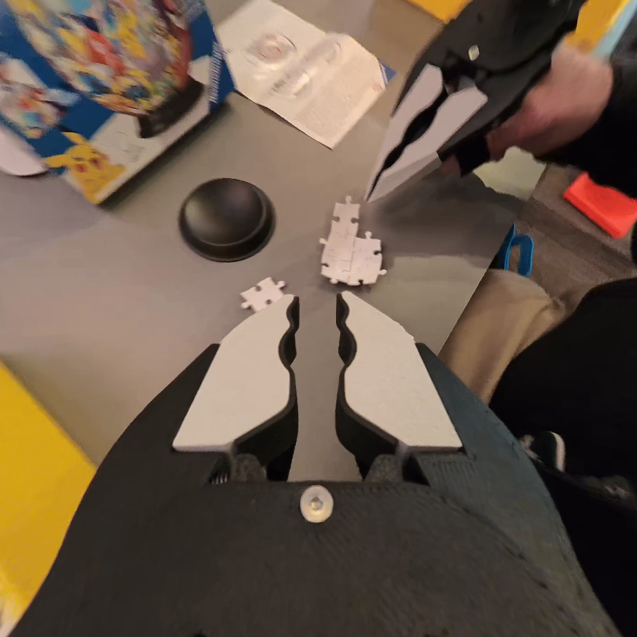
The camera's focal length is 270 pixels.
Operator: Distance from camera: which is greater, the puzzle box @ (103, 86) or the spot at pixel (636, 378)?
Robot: the puzzle box @ (103, 86)
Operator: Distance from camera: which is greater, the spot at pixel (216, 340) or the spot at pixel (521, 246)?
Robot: the spot at pixel (521, 246)
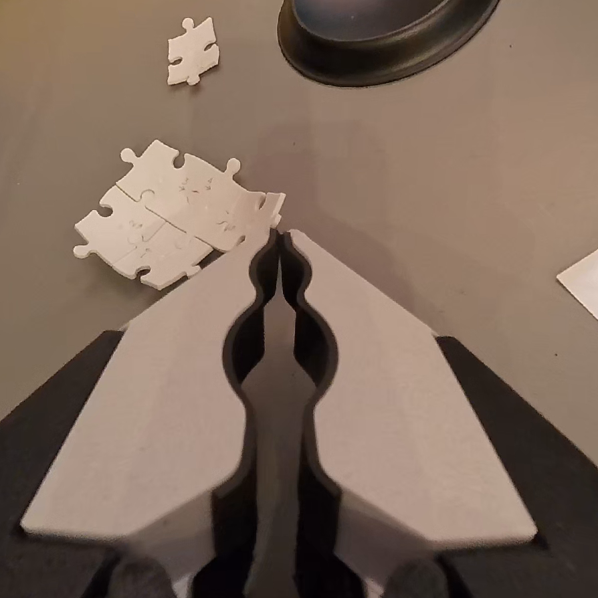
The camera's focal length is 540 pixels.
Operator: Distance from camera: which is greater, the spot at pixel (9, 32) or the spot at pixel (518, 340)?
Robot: the spot at pixel (9, 32)
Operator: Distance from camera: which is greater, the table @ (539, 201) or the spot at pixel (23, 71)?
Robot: the spot at pixel (23, 71)
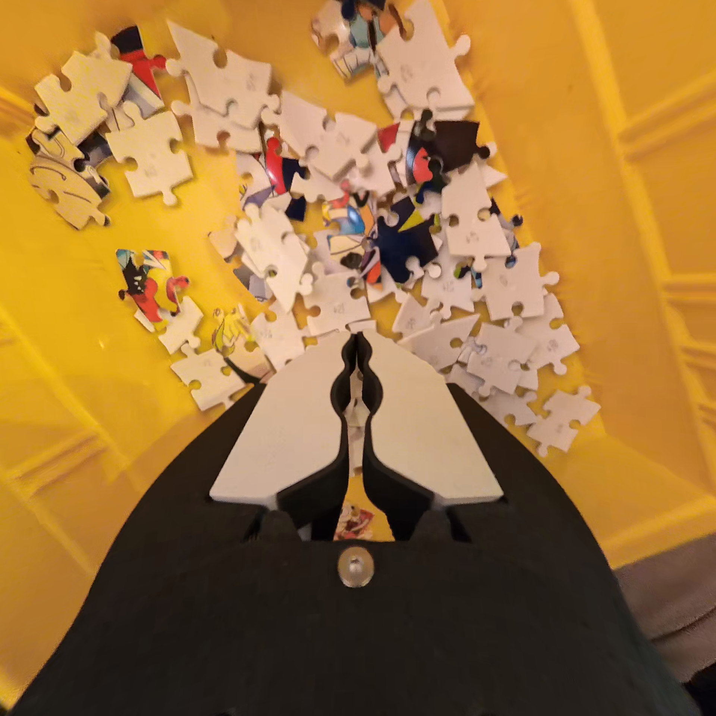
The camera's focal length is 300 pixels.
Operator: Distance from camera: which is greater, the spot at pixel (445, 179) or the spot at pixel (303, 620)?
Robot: the spot at pixel (445, 179)
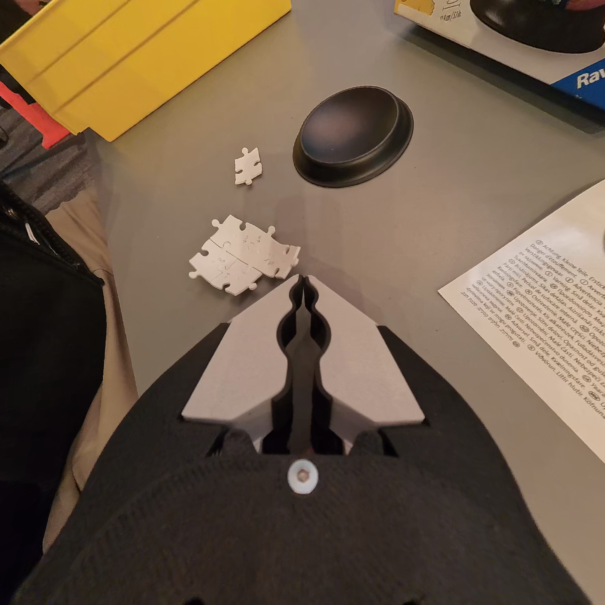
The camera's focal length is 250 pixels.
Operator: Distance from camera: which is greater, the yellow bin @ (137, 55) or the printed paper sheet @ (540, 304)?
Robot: the yellow bin
